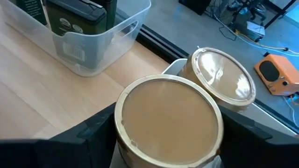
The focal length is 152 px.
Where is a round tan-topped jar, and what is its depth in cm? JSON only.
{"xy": [168, 116], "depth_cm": 8.6}
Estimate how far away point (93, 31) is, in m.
0.17
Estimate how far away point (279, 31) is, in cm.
325.5
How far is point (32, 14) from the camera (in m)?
0.21
